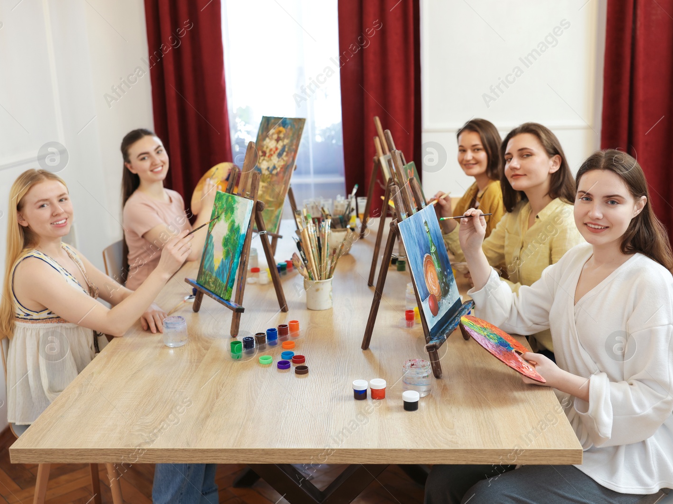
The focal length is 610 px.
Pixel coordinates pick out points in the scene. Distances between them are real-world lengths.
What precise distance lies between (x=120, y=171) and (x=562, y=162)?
2.92 m

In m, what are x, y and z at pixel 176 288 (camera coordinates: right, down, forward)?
(-0.61, 0.14, 2.33)

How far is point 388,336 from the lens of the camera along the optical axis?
70.6 inches

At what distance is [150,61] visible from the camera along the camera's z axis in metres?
3.87

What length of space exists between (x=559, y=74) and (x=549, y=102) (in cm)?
17

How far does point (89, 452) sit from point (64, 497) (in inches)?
49.8

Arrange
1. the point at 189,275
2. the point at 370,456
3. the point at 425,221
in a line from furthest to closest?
the point at 189,275 > the point at 425,221 > the point at 370,456

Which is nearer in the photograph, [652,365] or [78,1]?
[652,365]

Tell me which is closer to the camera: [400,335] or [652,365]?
[652,365]

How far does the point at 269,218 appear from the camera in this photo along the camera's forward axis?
2.58 meters

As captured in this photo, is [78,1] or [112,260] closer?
[112,260]

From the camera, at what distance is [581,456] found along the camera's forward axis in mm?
1200

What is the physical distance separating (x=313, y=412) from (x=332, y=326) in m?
0.54

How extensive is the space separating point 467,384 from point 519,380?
0.42 feet

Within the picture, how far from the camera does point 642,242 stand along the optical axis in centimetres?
151

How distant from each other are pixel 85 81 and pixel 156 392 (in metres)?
2.86

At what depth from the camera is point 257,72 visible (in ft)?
12.9

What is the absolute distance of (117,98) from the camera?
3875 millimetres

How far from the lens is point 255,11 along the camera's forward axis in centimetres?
384

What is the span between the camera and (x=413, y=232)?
1.61 metres

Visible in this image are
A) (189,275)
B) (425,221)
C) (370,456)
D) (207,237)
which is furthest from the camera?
(189,275)

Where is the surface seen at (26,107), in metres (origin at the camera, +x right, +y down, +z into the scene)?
(-1.54, -0.72, 3.03)

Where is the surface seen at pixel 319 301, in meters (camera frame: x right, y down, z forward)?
(-0.06, 0.16, 2.03)
